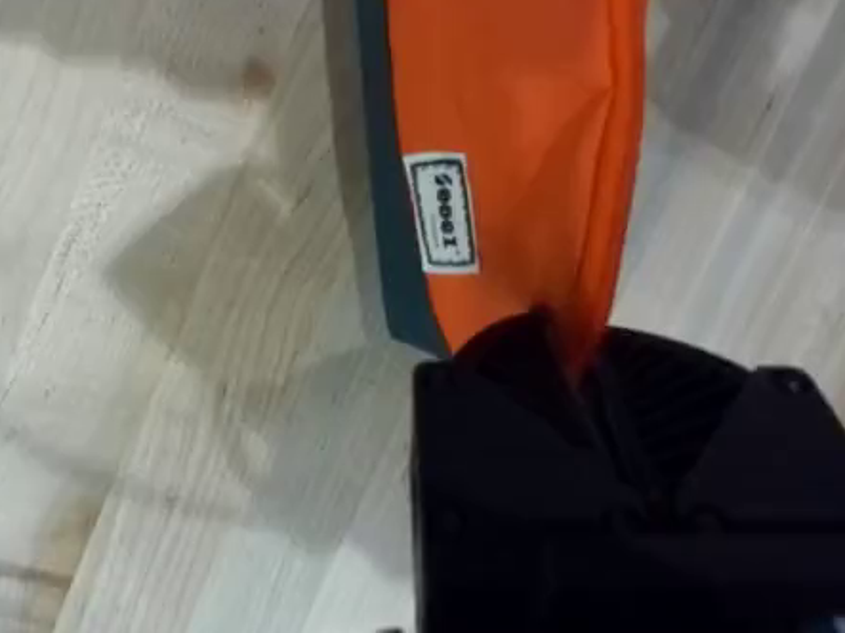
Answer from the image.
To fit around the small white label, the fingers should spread 18 mm.
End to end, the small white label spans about 36 mm.
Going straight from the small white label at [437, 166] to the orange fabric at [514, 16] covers 51 mm.
